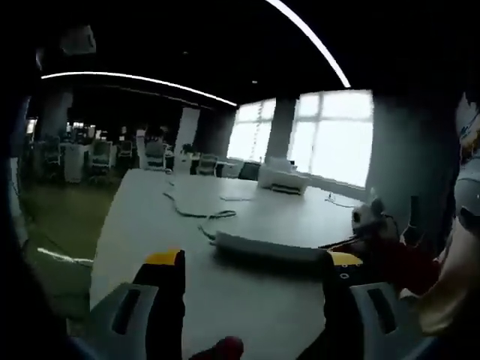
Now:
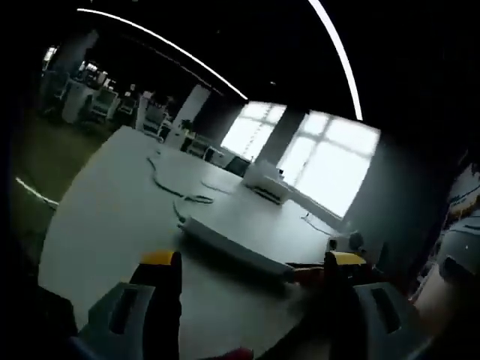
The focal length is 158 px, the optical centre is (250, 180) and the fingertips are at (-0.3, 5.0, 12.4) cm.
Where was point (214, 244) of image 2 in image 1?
[247, 249]
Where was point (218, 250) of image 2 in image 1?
[252, 254]
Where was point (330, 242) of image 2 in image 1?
[354, 215]
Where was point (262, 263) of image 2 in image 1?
[295, 254]
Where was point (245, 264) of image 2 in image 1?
[280, 259]
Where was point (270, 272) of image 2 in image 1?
[304, 261]
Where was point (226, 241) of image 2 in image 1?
[258, 243]
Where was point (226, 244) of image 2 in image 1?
[258, 246]
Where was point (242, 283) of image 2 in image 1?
[279, 279]
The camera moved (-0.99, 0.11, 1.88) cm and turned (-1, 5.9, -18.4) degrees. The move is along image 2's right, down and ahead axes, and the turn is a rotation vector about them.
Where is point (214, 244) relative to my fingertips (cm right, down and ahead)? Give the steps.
Same point in image 1: (247, 249)
Lens distortion: small
With the camera's turn undone = (247, 249) rotated by (1, -5.9, 18.4) degrees = (210, 240)
Parallax in x = 210 - 214 = -4 px, too small to triangulate
Estimated depth ≈ 24.4 cm
Right of the camera ≈ -5.9 cm
Down from the camera ≈ 10.7 cm
Offset = (right, down, depth) - fingertips = (-5.9, 10.7, 24.4) - (-0.3, 5.0, 12.4) = (-5.6, 5.7, 12.0) cm
Between the fingers? no
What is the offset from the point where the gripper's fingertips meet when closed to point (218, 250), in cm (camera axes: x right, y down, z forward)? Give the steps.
Same point in image 1: (252, 254)
Lens distortion: small
With the camera's turn undone = (252, 254) rotated by (1, -5.9, 18.4) degrees = (213, 246)
Parallax in x = 213 - 218 = -5 px, too small to triangulate
Estimated depth ≈ 24.5 cm
Right of the camera ≈ -5.4 cm
Down from the camera ≈ 11.9 cm
Offset = (right, down, depth) - fingertips = (-5.4, 11.9, 24.5) - (-0.3, 5.0, 12.4) = (-5.1, 6.9, 12.1) cm
Between the fingers? no
